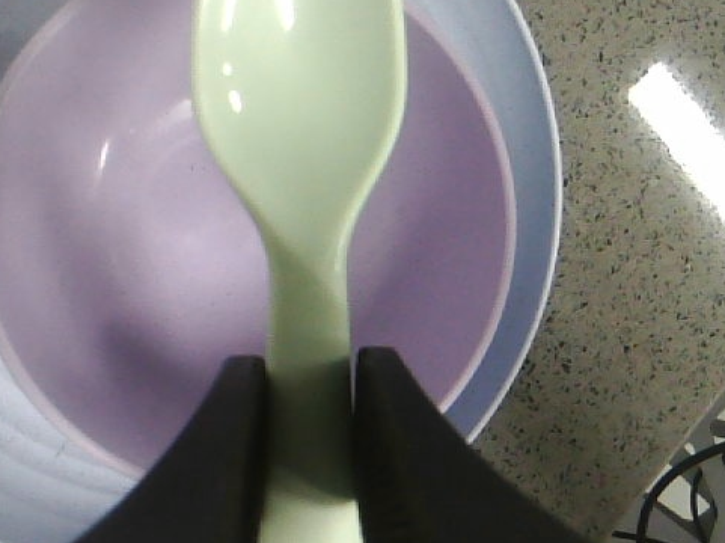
**Has the surface at (455,361) got more than 500 millimeters of space between it and the camera?
Options: No | Yes**
No

**What is the depth value of the surface at (718,328)?
Options: 62 millimeters | 298 millimeters | 28 millimeters | 136 millimeters**
298 millimeters

**Tell me which of the surface at (611,23) and the surface at (113,492) is more distant from the lens.
Options: the surface at (113,492) | the surface at (611,23)**
the surface at (611,23)

**Please tell me the depth of the surface at (552,213) as seen from the camera.
Options: 245 millimeters | 137 millimeters**
245 millimeters

**Which is farther from the spot the photo was taken from, the surface at (529,421) or the surface at (225,74)?
Options: the surface at (529,421) | the surface at (225,74)**
the surface at (529,421)

